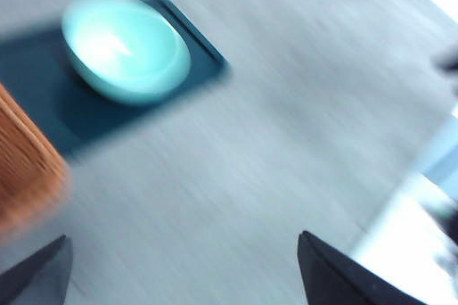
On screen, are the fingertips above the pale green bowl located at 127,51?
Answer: no
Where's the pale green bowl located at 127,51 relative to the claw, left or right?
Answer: left
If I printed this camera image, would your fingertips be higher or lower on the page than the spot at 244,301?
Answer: higher
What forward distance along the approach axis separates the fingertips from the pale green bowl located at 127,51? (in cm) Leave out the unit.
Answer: 38.2
